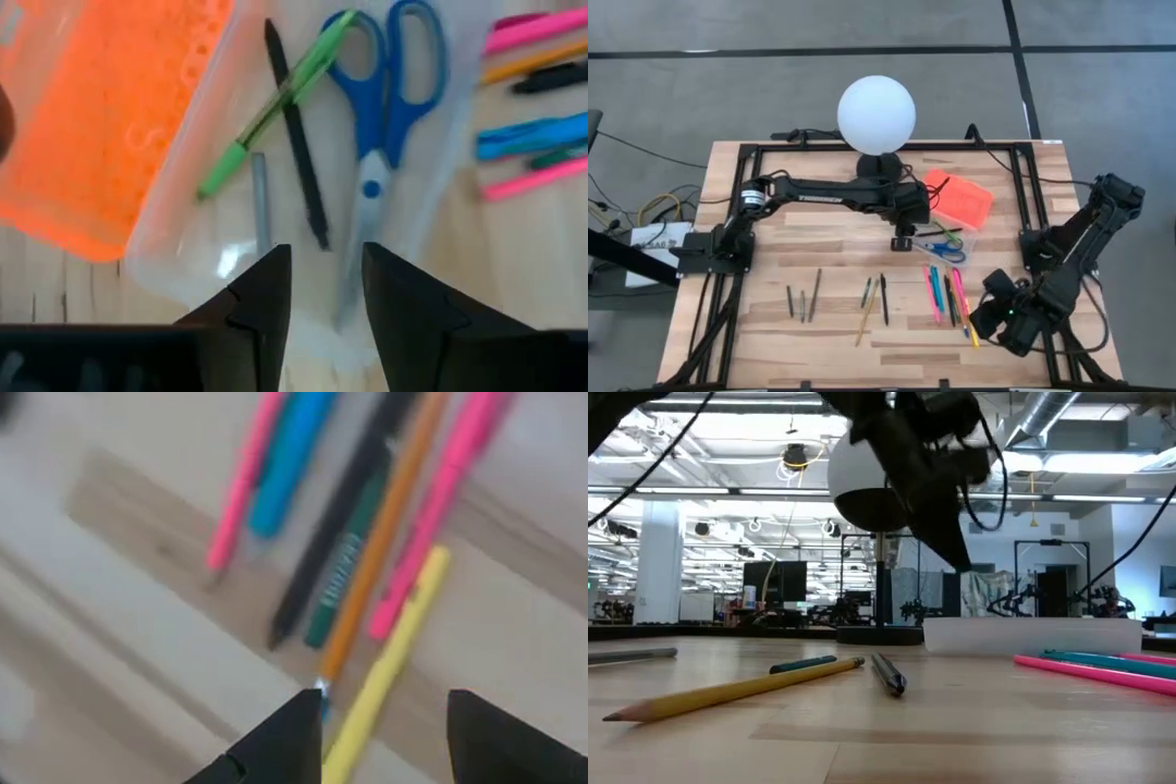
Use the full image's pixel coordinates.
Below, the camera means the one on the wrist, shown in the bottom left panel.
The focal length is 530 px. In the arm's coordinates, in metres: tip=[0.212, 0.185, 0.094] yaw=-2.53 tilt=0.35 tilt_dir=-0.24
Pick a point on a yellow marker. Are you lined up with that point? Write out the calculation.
Yellow marker: pixel (380, 688)
Spot straight below the gripper: (426, 639)
Error right in the image ≈ -0.019 m
Error up in the image ≈ -0.021 m
Image right, in the arm's axes = (cos(yaw), sin(yaw)) = (cos(-2.53), sin(-2.53)) = (-0.819, -0.574)
Image up, in the arm's axes = (-sin(yaw), cos(yaw)) = (0.574, -0.819)
Move = error right * image right + error up * image up = -0.019 * (-0.819, -0.574) + (-0.021) * (0.574, -0.819) = (0.004, 0.028) m
New position = tip + move = (0.212, 0.185) + (0.004, 0.028) = (0.216, 0.213) m
Distance to move = sqrt(0.004^2 + 0.028^2) = 0.028 m
Lined up (within 0.02 m)? 0.028 >= 0.02, so no
